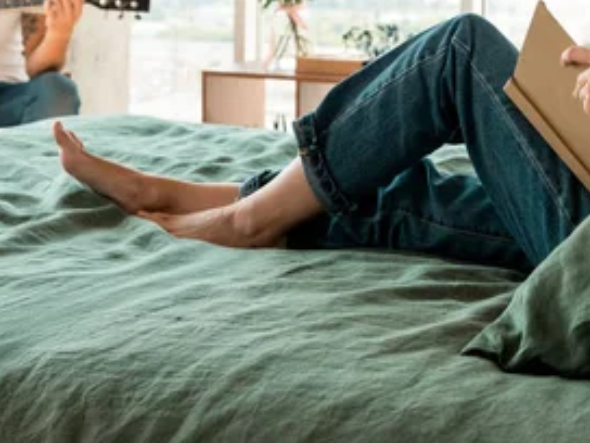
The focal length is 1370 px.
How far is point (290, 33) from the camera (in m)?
4.641
